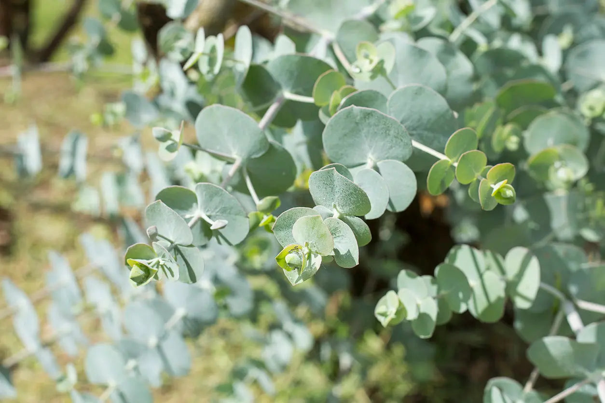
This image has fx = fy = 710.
Question: Tell me the distance from the camera to the leaf pair at pixel (372, 155).
Answer: 14.6 inches

